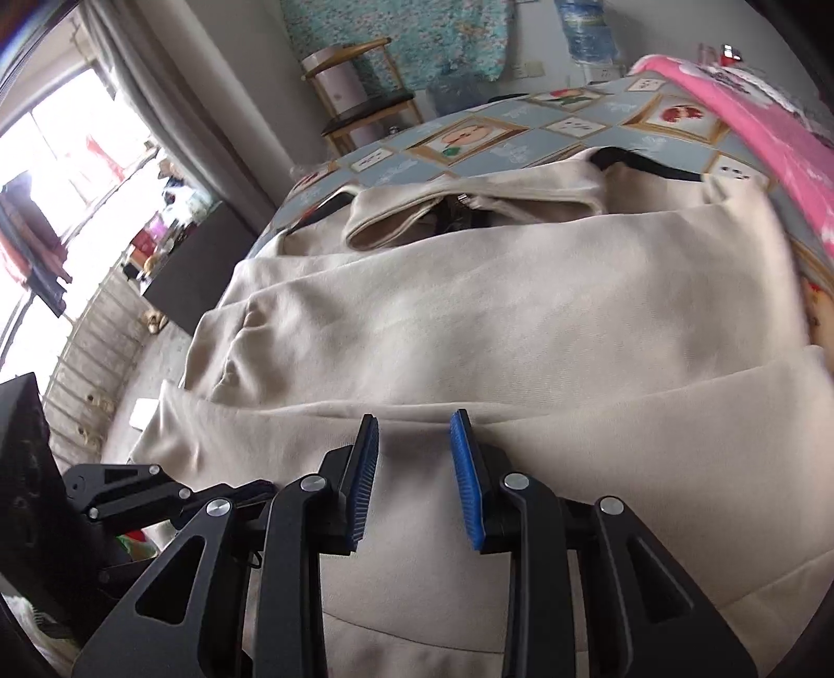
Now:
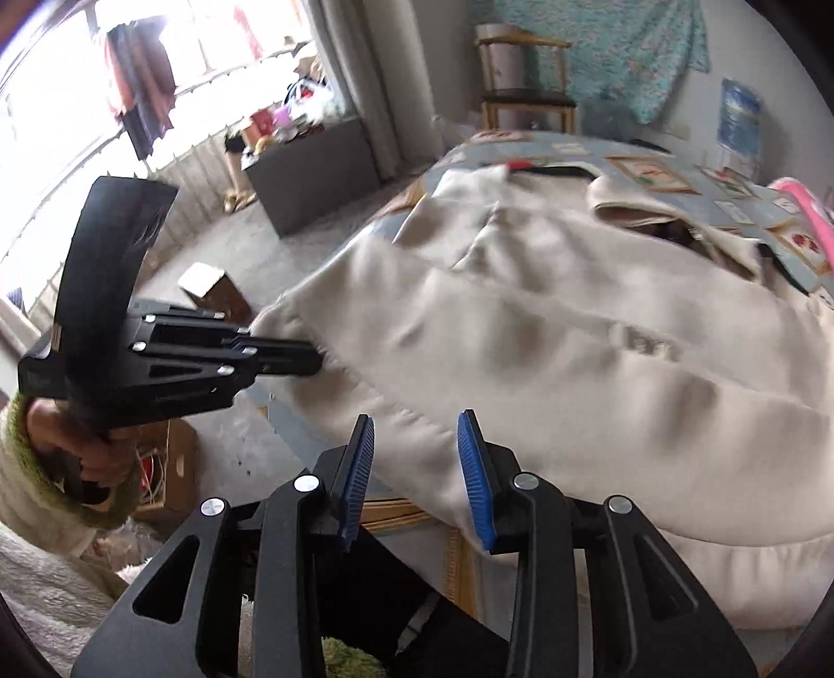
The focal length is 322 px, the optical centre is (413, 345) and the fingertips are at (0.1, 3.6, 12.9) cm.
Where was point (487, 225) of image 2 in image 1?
[240, 330]
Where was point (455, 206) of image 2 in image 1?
[223, 317]
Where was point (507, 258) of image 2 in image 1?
[251, 367]
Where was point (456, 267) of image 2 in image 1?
[210, 401]
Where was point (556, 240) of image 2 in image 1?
[296, 315]
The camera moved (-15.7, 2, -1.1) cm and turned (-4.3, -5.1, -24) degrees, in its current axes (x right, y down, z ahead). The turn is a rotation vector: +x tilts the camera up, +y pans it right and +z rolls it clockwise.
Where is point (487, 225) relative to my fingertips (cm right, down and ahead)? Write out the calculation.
Same point in image 1: (240, 330)
Lens distortion: too large to triangulate
Estimated depth ≈ 24.5 cm
Right of the camera ≈ 6.1 cm
Down from the camera ≈ -9.8 cm
Offset = (right, down, depth) - fingertips = (6.1, -9.8, 24.5) - (0.1, 3.6, 12.9) = (6.0, -13.4, 11.6) cm
If I closed now, would that point be between the fingertips? no
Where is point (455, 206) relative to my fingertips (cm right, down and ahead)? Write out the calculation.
Same point in image 1: (223, 317)
Lens distortion: too large to triangulate
Estimated depth ≈ 26.9 cm
Right of the camera ≈ 3.8 cm
Down from the camera ≈ -12.5 cm
Offset = (right, down, depth) - fingertips = (3.8, -12.5, 26.9) - (0.1, 3.6, 12.9) = (3.7, -16.1, 14.0) cm
If I closed now, would that point be between the fingertips? no
